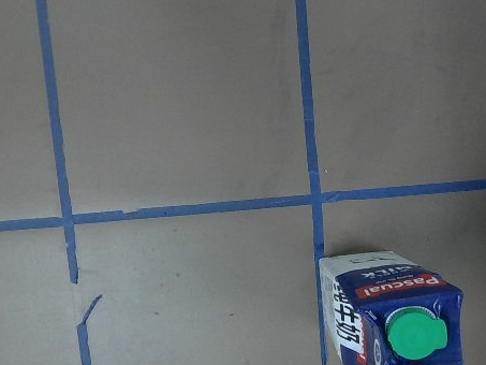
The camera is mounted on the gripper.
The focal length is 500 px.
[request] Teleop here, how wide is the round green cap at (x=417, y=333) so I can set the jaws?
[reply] It's about 3.4 centimeters across.
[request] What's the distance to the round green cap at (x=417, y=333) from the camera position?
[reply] It's 30.9 centimeters away.
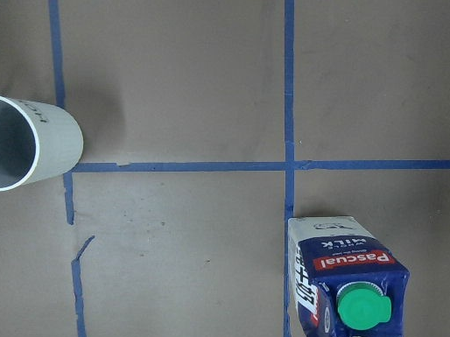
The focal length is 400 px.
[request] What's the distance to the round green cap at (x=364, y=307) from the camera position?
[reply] It's 27.8 centimeters away.
